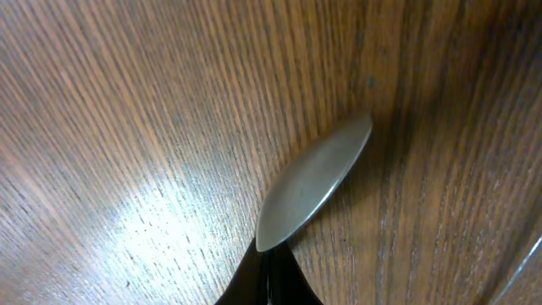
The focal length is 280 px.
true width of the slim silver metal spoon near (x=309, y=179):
14 mm
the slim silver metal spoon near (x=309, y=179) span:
49 mm
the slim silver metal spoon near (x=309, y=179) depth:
74 mm
